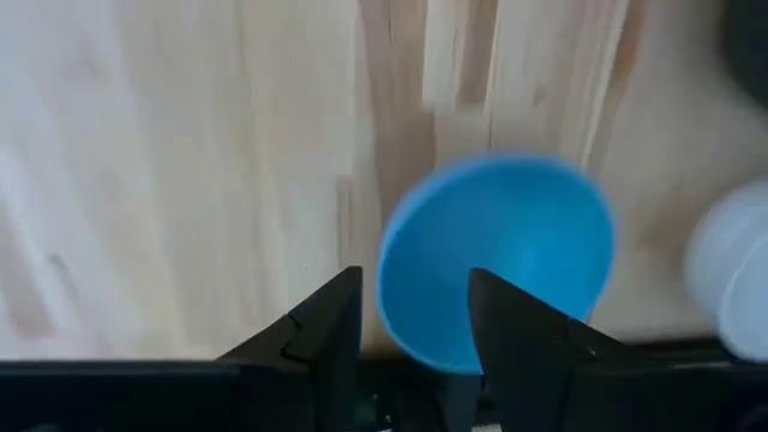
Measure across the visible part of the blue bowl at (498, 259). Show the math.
Real size ≈ 14.6 cm
Edge pixels: (380, 314), (604, 198)
Size in the image = √((604 − 380)² + (314 − 198)²) = 252 px
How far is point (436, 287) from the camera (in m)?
0.28
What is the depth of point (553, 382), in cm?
6.1
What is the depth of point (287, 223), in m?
0.28
